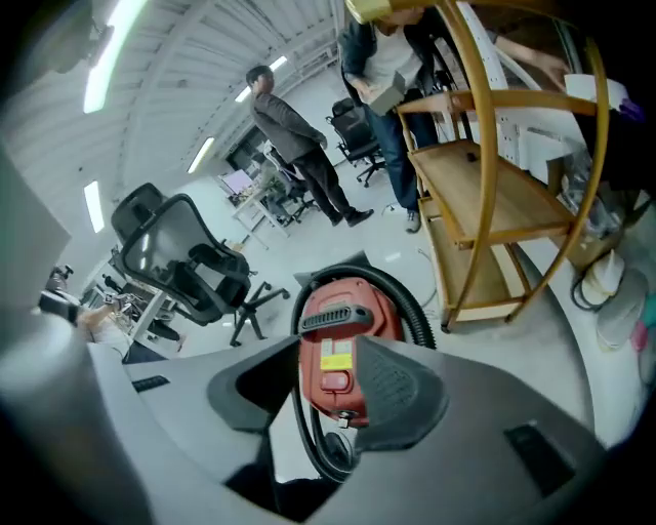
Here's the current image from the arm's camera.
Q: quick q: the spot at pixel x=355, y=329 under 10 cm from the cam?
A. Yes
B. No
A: B
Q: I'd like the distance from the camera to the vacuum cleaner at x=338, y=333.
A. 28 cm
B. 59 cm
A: A
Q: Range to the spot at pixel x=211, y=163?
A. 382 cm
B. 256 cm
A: A
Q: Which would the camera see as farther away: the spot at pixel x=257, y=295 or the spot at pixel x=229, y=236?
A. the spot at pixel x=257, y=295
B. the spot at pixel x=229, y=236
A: B
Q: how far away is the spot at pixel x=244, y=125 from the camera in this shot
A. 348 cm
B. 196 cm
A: A
